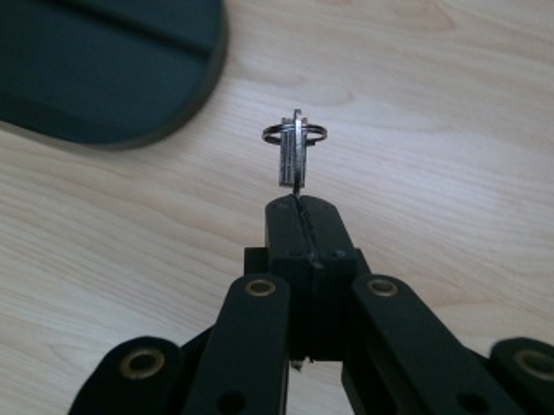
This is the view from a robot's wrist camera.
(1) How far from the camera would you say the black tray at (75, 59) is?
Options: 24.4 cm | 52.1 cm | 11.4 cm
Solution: 24.4 cm
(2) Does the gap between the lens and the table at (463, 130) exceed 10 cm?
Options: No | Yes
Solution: Yes
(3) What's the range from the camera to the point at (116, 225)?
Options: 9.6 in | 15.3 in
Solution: 9.6 in
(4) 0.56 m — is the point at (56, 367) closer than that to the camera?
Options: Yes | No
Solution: Yes
